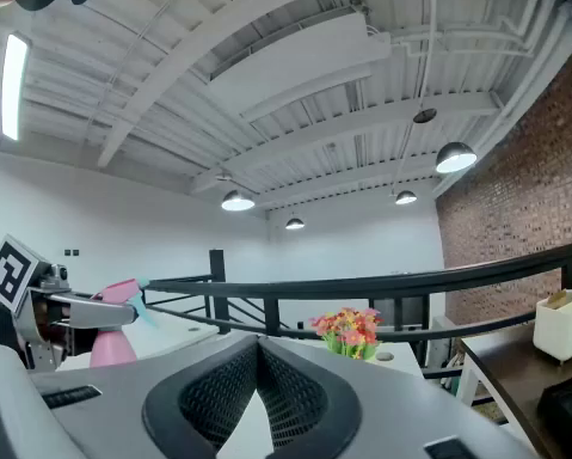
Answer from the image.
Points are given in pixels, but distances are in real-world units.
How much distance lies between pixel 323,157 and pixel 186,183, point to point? 2.75 m
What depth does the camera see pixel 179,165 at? 2.85 m
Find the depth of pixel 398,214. 4.65 m
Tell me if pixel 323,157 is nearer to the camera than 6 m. yep
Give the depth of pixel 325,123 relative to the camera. 2.44 m
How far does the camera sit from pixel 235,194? 2.50 m
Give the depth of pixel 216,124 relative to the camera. 2.20 m
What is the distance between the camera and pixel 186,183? 3.27 m
